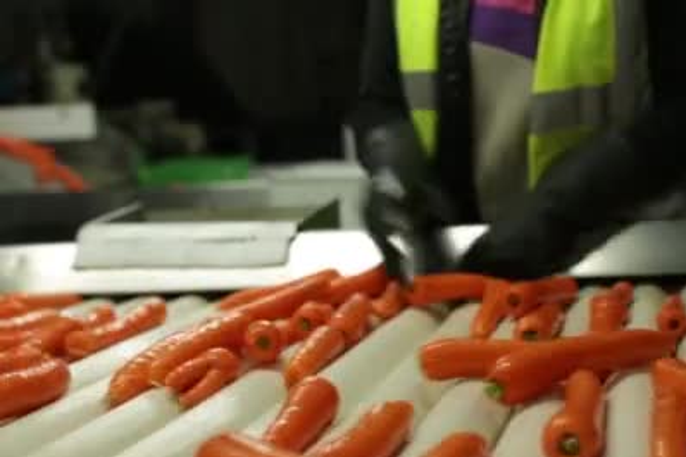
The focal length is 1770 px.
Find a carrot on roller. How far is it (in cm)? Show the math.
Location: (573, 357)
Opposite edges: (490, 381), (673, 337)
Size in pixels = sqrt((673 - 490)^2 + (381 - 337)^2) = 188 px
Actual size: about 17.4 cm
Distance from the camera = focal length * actual size / size in pixels = 1770 * 17.4 / 188 = 163.8 cm
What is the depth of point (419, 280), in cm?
199.7
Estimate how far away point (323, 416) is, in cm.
156.8
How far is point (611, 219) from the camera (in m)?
2.139
